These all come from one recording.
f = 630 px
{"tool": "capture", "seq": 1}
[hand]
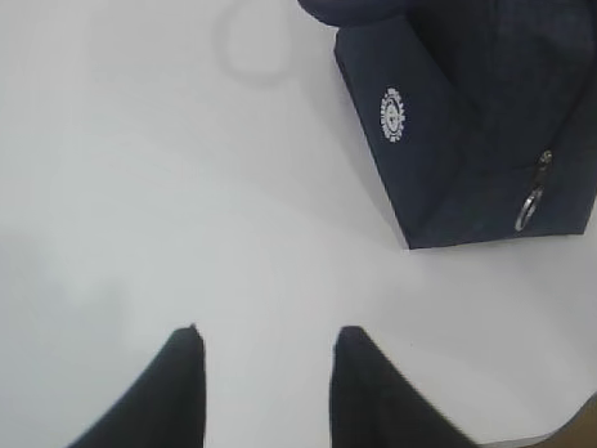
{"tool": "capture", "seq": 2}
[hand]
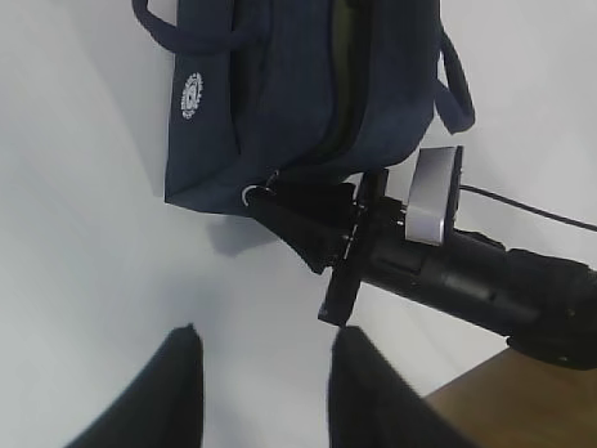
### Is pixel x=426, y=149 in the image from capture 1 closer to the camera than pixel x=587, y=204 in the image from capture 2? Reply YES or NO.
YES

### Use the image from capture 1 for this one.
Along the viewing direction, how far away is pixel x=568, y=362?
0.393 m

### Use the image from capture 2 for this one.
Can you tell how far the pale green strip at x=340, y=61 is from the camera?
0.305 m

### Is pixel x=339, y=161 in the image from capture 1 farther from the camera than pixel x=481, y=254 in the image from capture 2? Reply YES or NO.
YES

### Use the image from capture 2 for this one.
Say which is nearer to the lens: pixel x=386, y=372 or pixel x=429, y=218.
pixel x=386, y=372

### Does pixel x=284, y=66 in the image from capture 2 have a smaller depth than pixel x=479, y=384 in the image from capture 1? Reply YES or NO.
YES

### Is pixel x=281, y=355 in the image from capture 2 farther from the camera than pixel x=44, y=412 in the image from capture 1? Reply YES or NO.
YES

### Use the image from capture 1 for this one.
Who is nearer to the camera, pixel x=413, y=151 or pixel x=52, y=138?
pixel x=413, y=151

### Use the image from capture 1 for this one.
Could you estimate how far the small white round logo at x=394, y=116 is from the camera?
0.426 m

